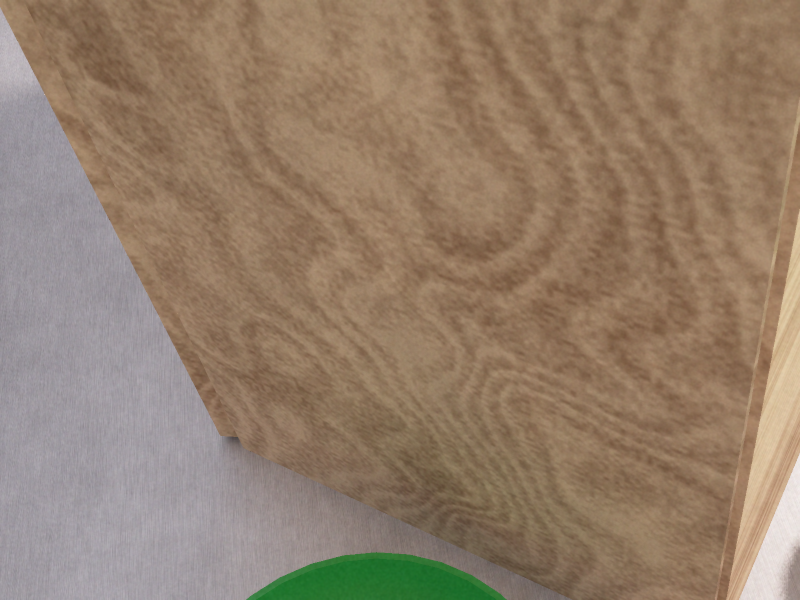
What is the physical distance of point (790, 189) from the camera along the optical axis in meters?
0.266

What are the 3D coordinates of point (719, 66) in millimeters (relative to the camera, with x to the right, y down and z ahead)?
(69, -50, 245)

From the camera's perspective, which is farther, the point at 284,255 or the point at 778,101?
the point at 284,255

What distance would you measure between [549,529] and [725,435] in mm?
137

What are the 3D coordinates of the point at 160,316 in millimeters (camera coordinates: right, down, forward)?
(-108, 7, 515)

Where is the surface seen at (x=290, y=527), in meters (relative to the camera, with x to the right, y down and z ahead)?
(-0.054, 0.112, 0.560)

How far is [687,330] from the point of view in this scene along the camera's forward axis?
32.1 centimetres

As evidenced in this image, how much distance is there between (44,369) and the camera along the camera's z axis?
2.114 ft

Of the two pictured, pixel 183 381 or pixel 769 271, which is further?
pixel 183 381

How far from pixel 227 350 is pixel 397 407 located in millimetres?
91

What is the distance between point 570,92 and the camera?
274mm

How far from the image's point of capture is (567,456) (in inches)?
16.33

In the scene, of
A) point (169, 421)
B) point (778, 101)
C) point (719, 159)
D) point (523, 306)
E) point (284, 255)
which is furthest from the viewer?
point (169, 421)

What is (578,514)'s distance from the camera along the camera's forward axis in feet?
1.465

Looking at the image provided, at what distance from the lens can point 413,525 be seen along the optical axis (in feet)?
1.802

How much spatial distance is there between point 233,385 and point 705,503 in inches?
9.21

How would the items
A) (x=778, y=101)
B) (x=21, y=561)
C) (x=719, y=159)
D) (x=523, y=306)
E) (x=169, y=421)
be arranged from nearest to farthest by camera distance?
1. (x=778, y=101)
2. (x=719, y=159)
3. (x=523, y=306)
4. (x=21, y=561)
5. (x=169, y=421)

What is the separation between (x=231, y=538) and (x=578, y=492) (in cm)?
20.3

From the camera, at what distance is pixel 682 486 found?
38.8 cm

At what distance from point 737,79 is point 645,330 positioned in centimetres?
10.3

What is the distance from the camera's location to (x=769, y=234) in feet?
0.904

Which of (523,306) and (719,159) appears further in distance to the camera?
(523,306)

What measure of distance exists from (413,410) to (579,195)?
17.3 cm
